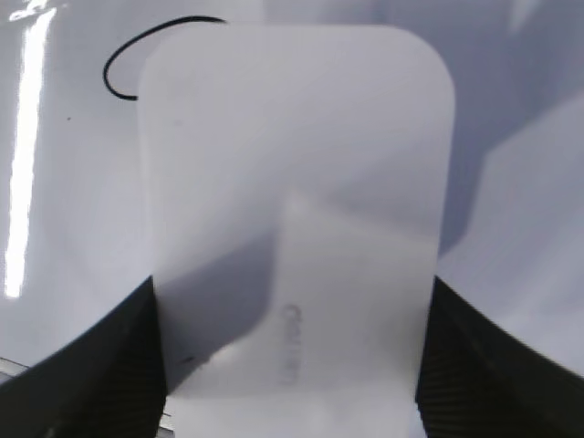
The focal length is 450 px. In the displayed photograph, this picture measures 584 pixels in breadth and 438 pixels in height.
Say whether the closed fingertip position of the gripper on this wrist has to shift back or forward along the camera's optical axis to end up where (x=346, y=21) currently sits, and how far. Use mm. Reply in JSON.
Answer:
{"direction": "forward", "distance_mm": 23}

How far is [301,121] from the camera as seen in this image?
92mm

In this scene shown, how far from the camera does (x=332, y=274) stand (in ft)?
0.33

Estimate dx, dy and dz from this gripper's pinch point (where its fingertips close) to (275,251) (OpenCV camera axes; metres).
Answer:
(-0.003, -0.015, -0.022)

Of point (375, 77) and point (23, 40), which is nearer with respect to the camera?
point (375, 77)

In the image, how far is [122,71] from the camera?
0.16 metres

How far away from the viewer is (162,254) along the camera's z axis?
9.8 cm

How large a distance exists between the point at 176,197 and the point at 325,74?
40mm

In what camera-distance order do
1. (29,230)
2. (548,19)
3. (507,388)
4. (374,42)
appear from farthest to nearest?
(29,230) > (548,19) > (374,42) > (507,388)

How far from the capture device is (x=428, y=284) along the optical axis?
0.10m

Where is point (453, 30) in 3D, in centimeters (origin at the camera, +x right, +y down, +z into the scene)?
(5.0, -5.4, 14.2)

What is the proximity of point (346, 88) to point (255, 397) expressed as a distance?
0.255 ft

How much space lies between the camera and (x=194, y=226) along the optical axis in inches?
3.81

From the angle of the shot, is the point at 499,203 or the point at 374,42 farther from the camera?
the point at 499,203

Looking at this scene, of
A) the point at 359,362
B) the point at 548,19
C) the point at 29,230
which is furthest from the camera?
the point at 29,230

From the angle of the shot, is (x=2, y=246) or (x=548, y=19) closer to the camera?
(x=548, y=19)

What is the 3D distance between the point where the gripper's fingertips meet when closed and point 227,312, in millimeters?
23

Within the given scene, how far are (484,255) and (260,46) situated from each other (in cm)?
13.2

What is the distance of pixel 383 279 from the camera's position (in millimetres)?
101

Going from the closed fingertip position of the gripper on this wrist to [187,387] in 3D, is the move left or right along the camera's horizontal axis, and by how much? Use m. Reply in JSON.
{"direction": "left", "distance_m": 0.025}

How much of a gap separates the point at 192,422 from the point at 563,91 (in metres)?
0.15

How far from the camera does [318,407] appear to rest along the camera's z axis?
4.49 inches

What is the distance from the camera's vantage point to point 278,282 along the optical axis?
0.10m

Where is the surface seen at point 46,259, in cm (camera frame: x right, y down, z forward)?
(-11.3, 2.6, 20.6)

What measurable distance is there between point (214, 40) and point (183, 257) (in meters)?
0.05

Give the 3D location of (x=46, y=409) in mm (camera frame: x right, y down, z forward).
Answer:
(-35, 29, 63)

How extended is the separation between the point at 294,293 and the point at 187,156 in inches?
1.53
